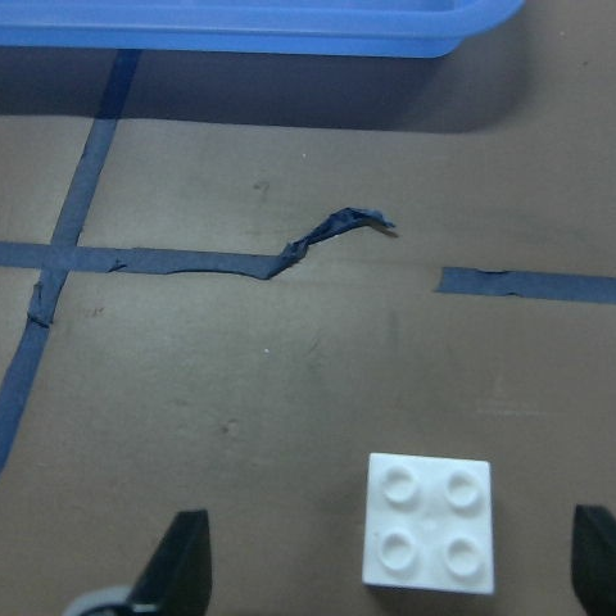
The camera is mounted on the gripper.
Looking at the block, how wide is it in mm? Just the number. 31
